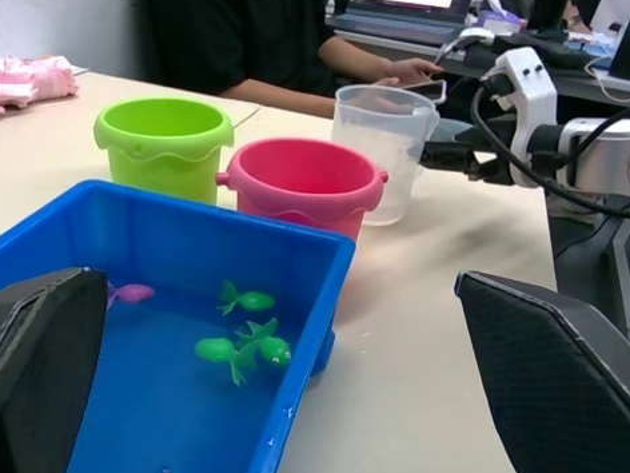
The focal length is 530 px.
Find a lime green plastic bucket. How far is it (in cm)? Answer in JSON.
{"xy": [164, 143], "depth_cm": 39.5}
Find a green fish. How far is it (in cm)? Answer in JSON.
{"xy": [252, 301], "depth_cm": 33.3}
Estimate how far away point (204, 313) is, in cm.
34.7
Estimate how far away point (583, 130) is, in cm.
39.5
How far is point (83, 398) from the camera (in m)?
0.087
